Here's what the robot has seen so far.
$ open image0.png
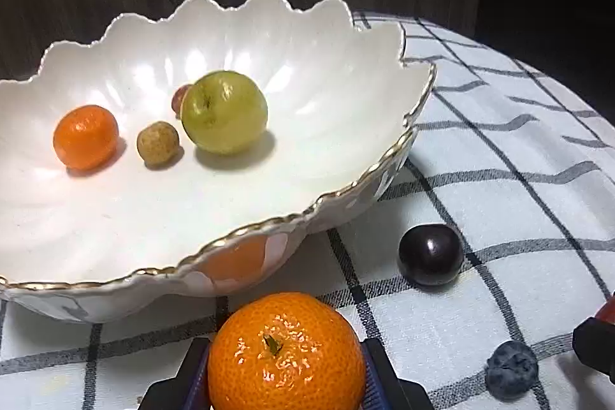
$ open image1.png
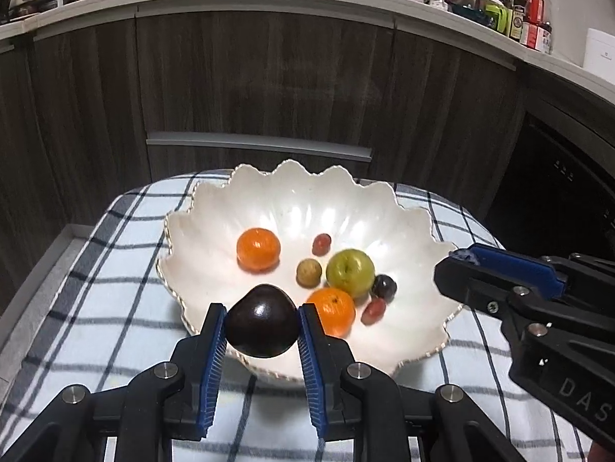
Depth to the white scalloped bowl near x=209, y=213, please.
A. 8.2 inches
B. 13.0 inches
B. 13.0 inches
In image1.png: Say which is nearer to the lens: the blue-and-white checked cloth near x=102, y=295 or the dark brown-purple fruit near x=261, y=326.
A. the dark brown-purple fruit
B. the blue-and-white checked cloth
A. the dark brown-purple fruit
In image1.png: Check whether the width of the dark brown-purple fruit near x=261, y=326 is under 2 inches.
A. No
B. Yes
B. Yes
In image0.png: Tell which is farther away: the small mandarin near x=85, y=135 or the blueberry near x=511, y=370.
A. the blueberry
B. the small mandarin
B. the small mandarin
